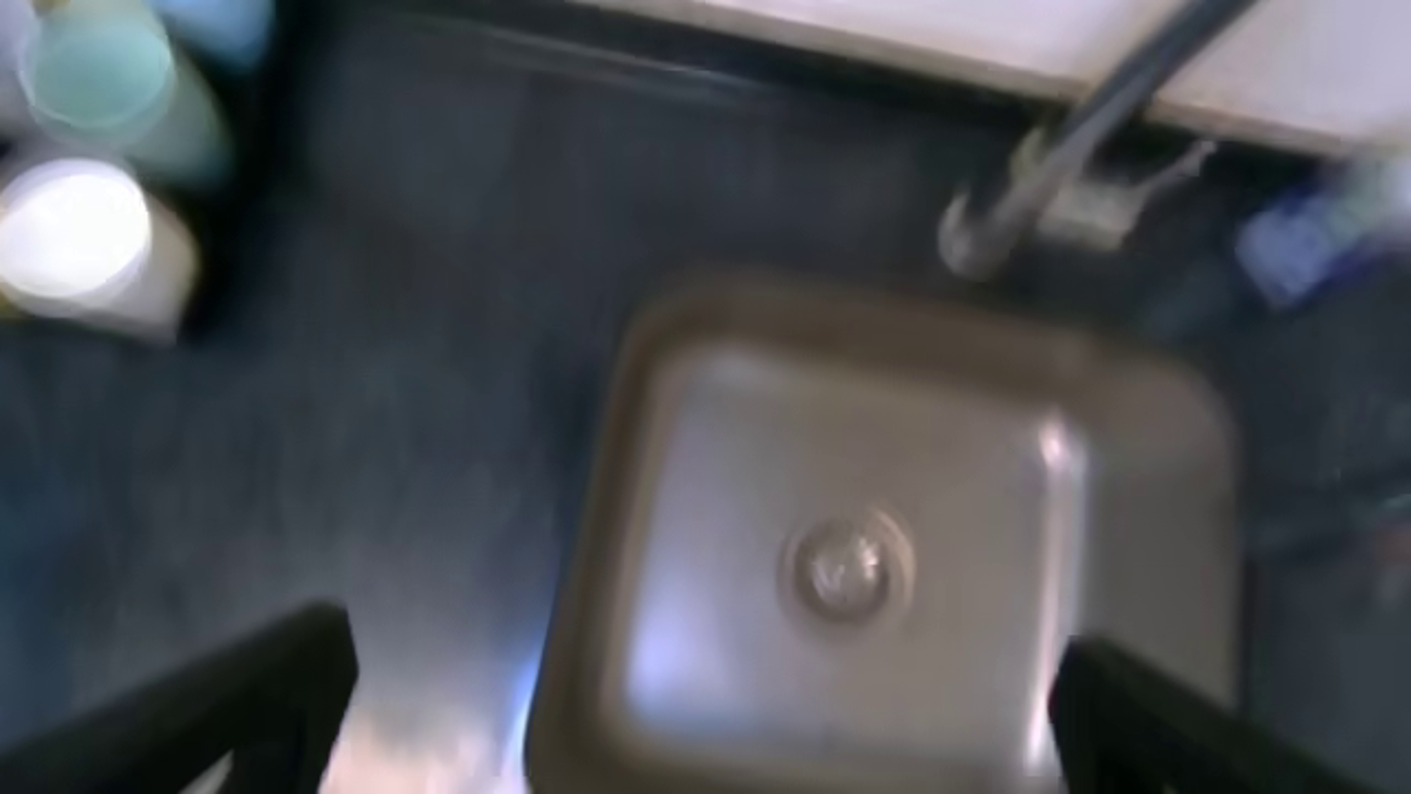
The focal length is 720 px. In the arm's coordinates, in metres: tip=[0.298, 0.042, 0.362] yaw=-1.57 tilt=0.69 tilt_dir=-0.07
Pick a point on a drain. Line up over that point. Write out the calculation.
Drain: pixel (845, 565)
Spot straight below the gripper: (671, 570)
Gap right in the picture ≈ 0.106 m
Gap up in the picture ≈ 0.005 m
Picture right, in the arm's axes = (cos(yaw), sin(yaw)) = (cos(-1.57), sin(-1.57)) = (0.001, -1.000)
Picture up, in the arm's axes = (-sin(yaw), cos(yaw)) = (1.000, 0.001)
Move = gap right × picture right + gap up × picture up = 0.106 × (0.001, -1.000) + 0.005 × (1.000, 0.001) = (0.005, -0.106) m
Target = tip + move = (0.298, 0.042) + (0.005, -0.106) = (0.303, -0.064) m
Distance to move = √(0.005² + (-0.106)²) = 0.106 m
Already lined up (within 0.02 m)? 0.106 ≥ 0.02, so no
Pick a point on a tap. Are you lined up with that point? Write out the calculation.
Tap: pixel (1103, 111)
Spot straight below the gripper: (671, 570)
Gap right in the picture ≈ 0.188 m
Gap up in the picture ≈ 0.215 m
Picture right, in the arm's axes = (cos(yaw), sin(yaw)) = (cos(-1.57), sin(-1.57)) = (0.001, -1.000)
Picture up, in the arm's axes = (-sin(yaw), cos(yaw)) = (1.000, 0.001)
Move = gap right × picture right + gap up × picture up = 0.188 × (0.001, -1.000) + 0.215 × (1.000, 0.001) = (0.215, -0.188) m
Target = tip + move = (0.298, 0.042) + (0.215, -0.188) = (0.513, -0.146) m
Distance to move = √(0.215² + (-0.188)²) = 0.286 m
Lined up (within 0.02 m)? 0.286 ≥ 0.02, so no
